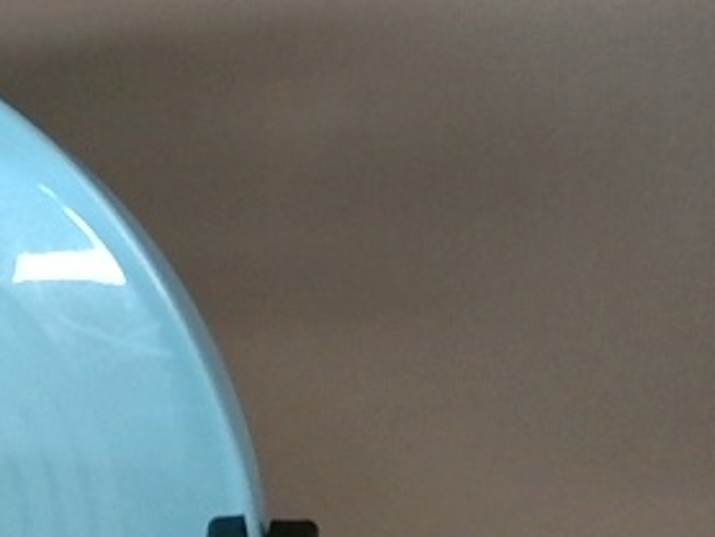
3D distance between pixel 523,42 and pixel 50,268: 25.5 centimetres
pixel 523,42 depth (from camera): 37.9 centimetres
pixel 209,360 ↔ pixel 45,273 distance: 3.5 centimetres
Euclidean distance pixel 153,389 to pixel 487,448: 28.3 centimetres
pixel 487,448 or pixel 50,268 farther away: Pixel 487,448
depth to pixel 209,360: 15.7 centimetres
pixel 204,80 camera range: 38.8 centimetres
